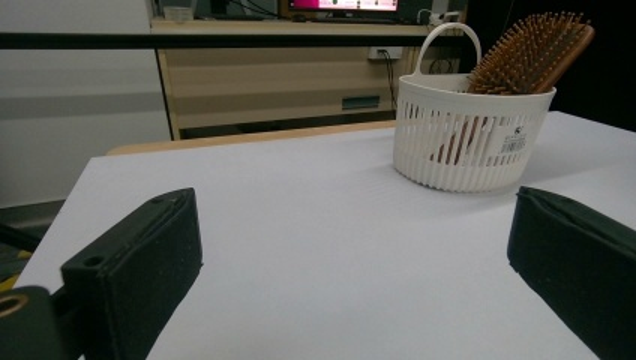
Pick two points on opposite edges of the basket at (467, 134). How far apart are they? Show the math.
Physical size ~ 14.4 cm
Edges: (399, 87), (534, 141)
Size in the image = sqrt((534 - 399)**2 + (141 - 87)**2) = 145 px
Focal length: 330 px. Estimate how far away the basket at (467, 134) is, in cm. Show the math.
Depth = focal length * physical size / size in the image = 330 * 14.4 / 145 = 32.8 cm
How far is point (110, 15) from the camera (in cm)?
109.1
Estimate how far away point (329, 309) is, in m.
0.199
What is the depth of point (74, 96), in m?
1.158
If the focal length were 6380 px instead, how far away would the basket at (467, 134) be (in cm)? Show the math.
Depth = focal length * physical size / size in the image = 6380 * 14.4 / 145 = 633.6 cm
